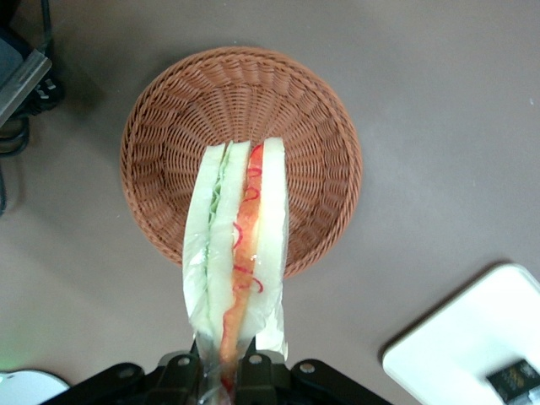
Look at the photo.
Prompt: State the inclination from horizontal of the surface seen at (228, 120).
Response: 5°

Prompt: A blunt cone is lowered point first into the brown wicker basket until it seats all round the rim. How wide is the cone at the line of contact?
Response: 265 mm

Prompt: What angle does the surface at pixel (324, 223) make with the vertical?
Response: 27°

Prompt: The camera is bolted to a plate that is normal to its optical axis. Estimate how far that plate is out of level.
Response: 17°

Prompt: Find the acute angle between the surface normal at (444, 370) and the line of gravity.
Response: 1°

